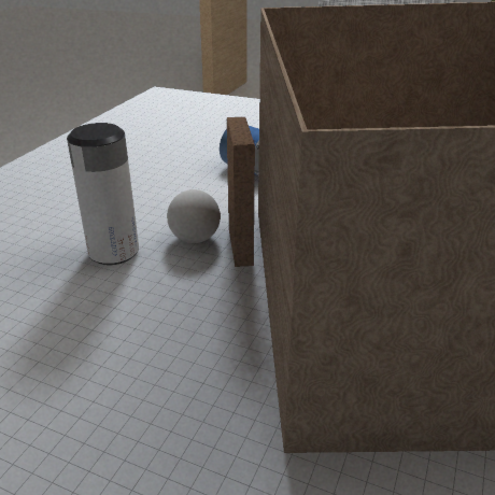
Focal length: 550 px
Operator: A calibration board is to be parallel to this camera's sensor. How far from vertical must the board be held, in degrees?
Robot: 32
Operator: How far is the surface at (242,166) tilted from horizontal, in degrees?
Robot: 90
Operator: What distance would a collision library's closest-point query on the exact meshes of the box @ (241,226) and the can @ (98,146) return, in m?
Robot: 0.097
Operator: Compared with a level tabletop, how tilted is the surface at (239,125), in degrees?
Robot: 0
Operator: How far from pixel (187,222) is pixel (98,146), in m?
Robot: 0.120
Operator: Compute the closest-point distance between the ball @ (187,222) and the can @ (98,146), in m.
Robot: 0.033
